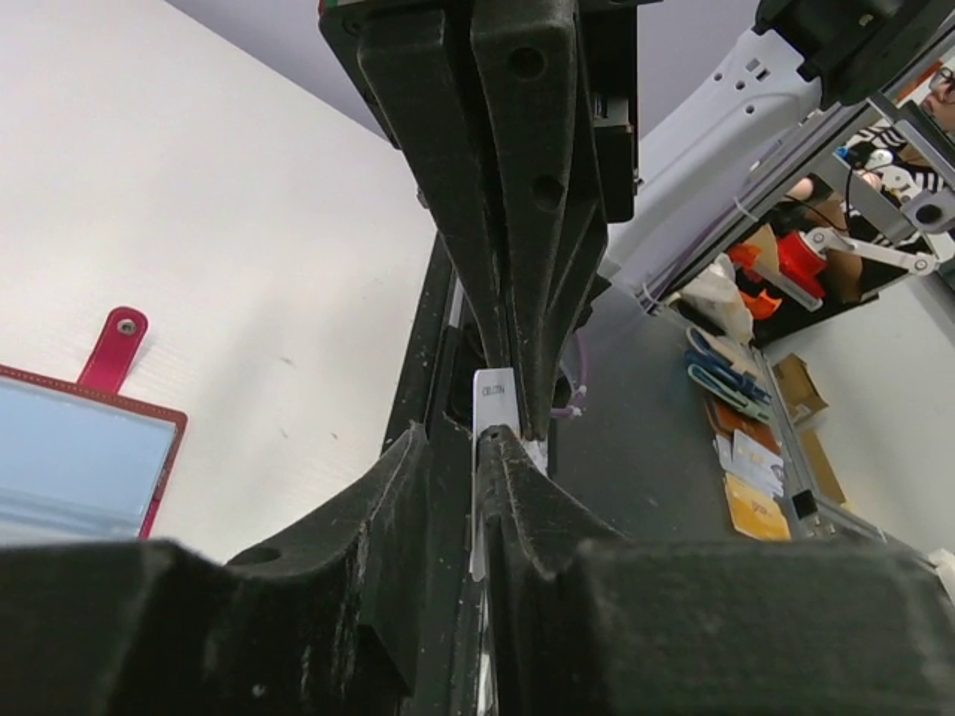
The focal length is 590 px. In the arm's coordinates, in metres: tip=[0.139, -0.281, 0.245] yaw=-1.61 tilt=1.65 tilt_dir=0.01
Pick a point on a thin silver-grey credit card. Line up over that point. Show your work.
Thin silver-grey credit card: at (494, 400)
Where the gripper would land: (224, 685)
Offset right in the picture ≈ 0.015 m
Offset up in the picture ≈ 0.024 m
Picture right, in the arm's axes = (cos(yaw), sin(yaw)) = (cos(-1.61), sin(-1.61)) = (-0.039, -0.999)
Picture up, in the arm's axes = (-sin(yaw), cos(yaw)) = (0.999, -0.039)
Move = offset right × picture right + offset up × picture up = 0.015 × (-0.039, -0.999) + 0.024 × (0.999, -0.039) = (0.023, -0.016) m
Goal = tip + move = (0.139, -0.281) + (0.023, -0.016) = (0.162, -0.297) m
Length of the move = √(0.023² + (-0.016)²) = 0.028 m
Lined up to begin with (within 0.02 m)? 0.028 ≥ 0.02, so no
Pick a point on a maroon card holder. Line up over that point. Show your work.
Maroon card holder: at (82, 455)
Where the gripper would land: (224, 685)
Offset right in the picture ≈ -0.105 m
Offset up in the picture ≈ 0.090 m
Picture right, in the arm's axes = (cos(yaw), sin(yaw)) = (cos(-1.61), sin(-1.61)) = (-0.039, -0.999)
Picture up, in the arm's axes = (-sin(yaw), cos(yaw)) = (0.999, -0.039)
Move = offset right × picture right + offset up × picture up = -0.105 × (-0.039, -0.999) + 0.090 × (0.999, -0.039) = (0.094, 0.101) m
Goal = tip + move = (0.139, -0.281) + (0.094, 0.101) = (0.233, -0.180) m
Length of the move = √(0.094² + 0.101²) = 0.138 m
Lined up to begin with (within 0.02 m)? 0.138 ≥ 0.02, so no
